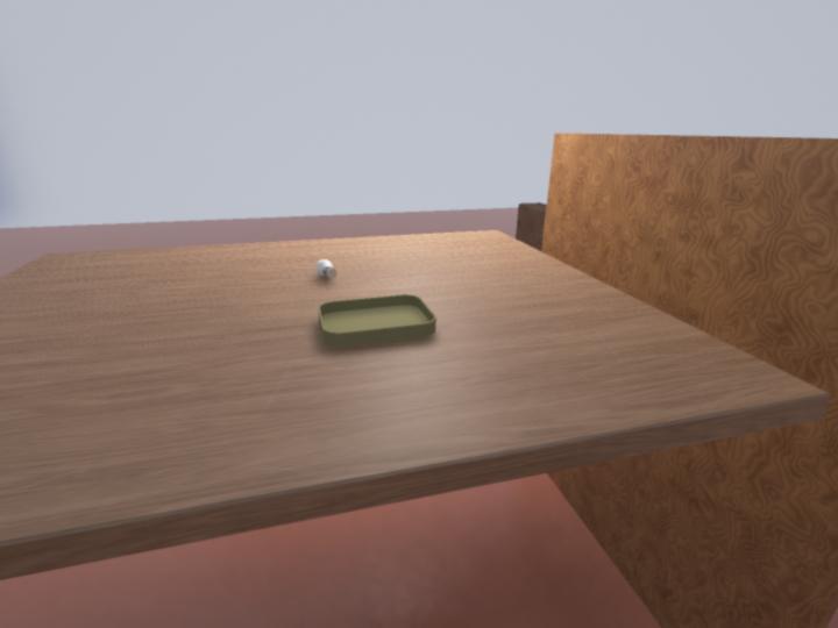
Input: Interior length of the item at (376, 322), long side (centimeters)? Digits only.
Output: 13.0
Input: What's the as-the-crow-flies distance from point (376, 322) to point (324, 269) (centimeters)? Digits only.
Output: 20.2
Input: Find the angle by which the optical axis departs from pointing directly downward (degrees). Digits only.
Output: 68
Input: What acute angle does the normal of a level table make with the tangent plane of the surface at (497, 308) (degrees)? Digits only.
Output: 90
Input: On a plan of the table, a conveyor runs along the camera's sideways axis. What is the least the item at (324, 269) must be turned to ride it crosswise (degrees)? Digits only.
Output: 32
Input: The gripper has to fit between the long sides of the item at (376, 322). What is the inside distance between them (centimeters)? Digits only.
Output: 9.9
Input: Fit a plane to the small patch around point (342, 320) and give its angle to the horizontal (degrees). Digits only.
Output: 0
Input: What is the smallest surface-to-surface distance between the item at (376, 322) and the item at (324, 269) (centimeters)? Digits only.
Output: 12.9
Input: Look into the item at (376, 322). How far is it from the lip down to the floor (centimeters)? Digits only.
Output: 1.5
